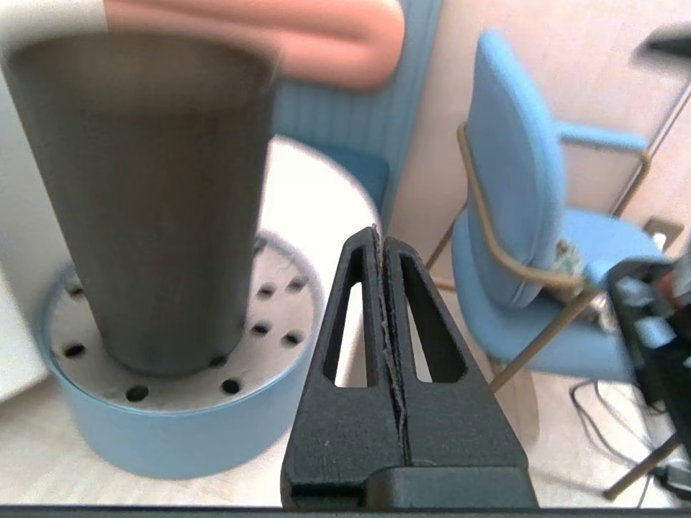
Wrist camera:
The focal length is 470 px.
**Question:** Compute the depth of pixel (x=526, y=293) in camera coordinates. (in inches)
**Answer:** Around 27.8 in.

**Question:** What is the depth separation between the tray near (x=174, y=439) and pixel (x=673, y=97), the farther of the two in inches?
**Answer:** Around 34.9 in.

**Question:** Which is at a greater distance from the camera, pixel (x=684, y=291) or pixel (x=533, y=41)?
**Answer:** Pixel (x=533, y=41).

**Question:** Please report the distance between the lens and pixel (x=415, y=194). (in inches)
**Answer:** Around 52.3 in.

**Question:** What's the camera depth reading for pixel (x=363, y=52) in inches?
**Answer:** Around 41.7 in.

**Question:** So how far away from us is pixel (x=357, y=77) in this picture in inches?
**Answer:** Around 43.1 in.

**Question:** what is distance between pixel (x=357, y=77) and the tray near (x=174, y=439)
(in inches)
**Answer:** Around 40.4 in.

